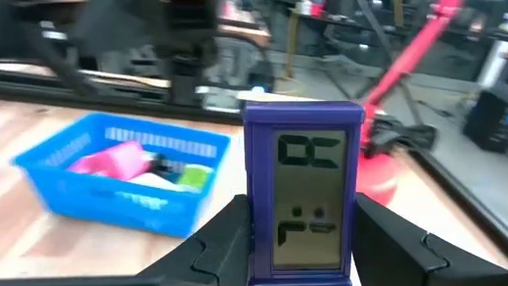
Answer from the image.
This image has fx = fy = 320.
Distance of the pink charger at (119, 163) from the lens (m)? The depth is 0.281 m.
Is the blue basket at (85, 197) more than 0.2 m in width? nope
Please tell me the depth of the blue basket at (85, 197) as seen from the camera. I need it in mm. It's roughly 256 mm from the lens.
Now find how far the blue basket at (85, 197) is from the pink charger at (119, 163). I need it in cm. approx 4.0 cm
